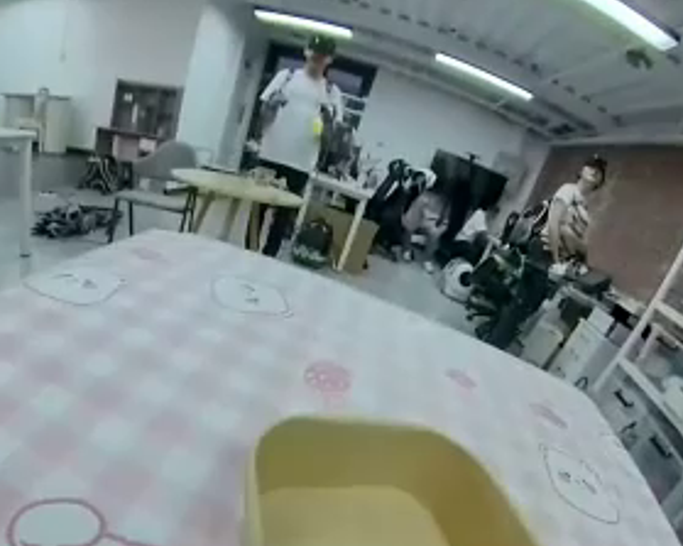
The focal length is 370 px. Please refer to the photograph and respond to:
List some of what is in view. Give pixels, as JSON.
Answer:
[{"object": "yellow container", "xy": [400, 522]}]

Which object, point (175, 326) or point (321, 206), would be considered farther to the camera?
point (321, 206)

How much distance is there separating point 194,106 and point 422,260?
11.953 ft

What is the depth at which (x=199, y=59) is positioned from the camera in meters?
4.151

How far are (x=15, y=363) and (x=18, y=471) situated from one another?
86 millimetres

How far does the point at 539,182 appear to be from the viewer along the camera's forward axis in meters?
6.057

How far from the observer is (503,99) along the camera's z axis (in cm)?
567.7

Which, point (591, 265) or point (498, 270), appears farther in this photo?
point (591, 265)

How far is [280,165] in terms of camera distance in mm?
2600

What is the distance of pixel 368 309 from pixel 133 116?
4.940 m

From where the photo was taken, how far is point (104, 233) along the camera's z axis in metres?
2.642

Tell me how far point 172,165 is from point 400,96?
4.691 metres

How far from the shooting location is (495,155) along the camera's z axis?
6.170 meters

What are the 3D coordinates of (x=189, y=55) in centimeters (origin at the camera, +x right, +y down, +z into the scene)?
(-159.1, -258.5, 398.6)

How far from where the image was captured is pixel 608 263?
12.231 feet

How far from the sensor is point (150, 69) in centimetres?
402.6

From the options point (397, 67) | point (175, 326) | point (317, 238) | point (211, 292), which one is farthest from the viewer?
point (397, 67)

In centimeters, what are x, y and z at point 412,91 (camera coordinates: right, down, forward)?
(115.6, -289.7, 604.7)
